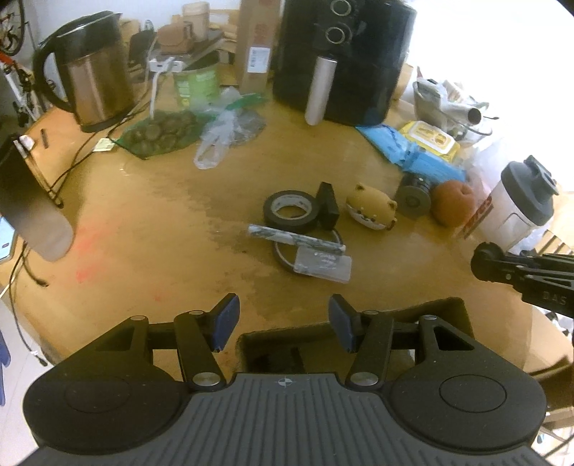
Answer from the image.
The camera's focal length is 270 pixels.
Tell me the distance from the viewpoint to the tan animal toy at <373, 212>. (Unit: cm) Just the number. 33
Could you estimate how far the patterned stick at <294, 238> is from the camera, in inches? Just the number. 12
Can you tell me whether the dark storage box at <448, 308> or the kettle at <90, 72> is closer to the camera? dark storage box
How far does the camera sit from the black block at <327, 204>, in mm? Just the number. 330
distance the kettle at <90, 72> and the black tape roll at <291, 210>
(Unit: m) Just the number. 0.50
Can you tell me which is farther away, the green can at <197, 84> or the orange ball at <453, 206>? green can
